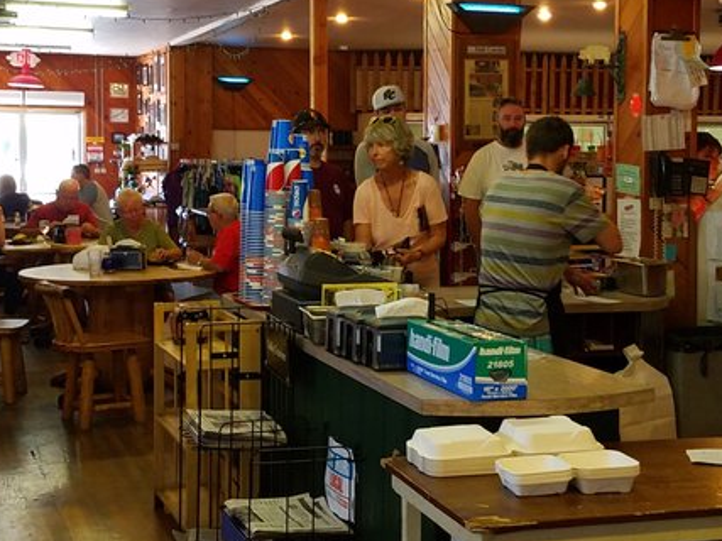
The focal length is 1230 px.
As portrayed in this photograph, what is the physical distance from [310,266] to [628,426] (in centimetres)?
163

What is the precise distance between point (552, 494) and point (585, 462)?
0.14m

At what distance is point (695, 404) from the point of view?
601 centimetres

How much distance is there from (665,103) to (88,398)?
377cm

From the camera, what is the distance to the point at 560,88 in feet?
58.3

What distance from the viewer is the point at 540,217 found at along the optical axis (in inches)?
177

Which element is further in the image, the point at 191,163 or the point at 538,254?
the point at 191,163

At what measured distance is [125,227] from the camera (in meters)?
8.63

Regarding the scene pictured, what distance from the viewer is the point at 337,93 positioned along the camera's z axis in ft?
54.6

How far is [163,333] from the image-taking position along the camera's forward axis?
18.4 ft

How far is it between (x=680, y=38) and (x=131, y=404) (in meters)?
3.95

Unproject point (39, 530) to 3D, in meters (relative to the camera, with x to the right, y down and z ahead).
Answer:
(-1.42, 1.14, 5.51)

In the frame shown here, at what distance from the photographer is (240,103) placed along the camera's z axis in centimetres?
1775

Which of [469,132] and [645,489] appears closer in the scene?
[645,489]

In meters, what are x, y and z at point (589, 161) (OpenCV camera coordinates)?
(1.84, -0.88, 9.85)

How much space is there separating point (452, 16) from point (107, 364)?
11.2 feet

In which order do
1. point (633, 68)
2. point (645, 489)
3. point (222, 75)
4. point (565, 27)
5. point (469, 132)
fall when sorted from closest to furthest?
1. point (645, 489)
2. point (633, 68)
3. point (469, 132)
4. point (565, 27)
5. point (222, 75)

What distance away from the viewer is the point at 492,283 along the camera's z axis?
4.70 m

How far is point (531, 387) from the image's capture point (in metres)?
3.59

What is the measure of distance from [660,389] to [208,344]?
1.80 meters

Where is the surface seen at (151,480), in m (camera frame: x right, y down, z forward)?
(-1.06, 1.07, 6.33)

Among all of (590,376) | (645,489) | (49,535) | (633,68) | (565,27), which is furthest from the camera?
(565,27)

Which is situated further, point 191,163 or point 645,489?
point 191,163
